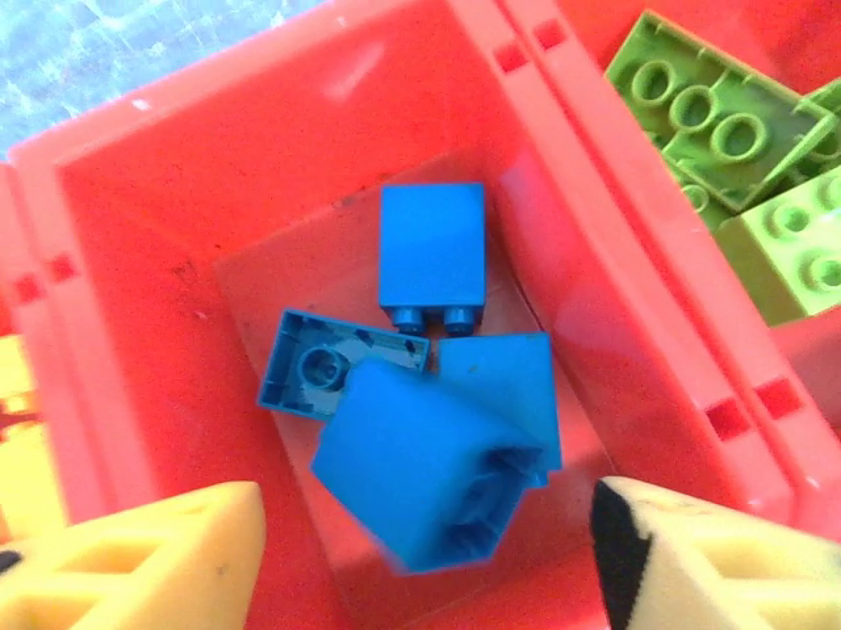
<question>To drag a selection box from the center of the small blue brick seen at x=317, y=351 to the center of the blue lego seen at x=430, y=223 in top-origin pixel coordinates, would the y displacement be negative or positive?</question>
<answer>negative</answer>
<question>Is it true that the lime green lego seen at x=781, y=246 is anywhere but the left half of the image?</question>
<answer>yes</answer>
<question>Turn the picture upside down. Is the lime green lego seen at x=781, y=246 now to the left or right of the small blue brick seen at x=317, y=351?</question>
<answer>left</answer>
